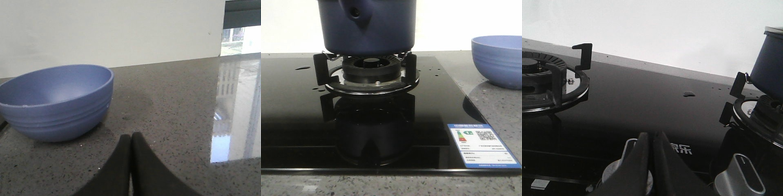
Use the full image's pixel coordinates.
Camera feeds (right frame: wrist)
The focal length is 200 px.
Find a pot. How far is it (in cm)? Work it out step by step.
Location: (770, 65)
Edges: (766, 27), (766, 93)
Span in the image = 93 - 27 = 66 px
Physical span ≈ 10.5 cm
Depth = focal length * physical span / span in the image = 200 * 10.5 / 66 = 31.8 cm
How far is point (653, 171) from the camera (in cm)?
9.0
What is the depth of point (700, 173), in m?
0.212
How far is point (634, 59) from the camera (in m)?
0.561
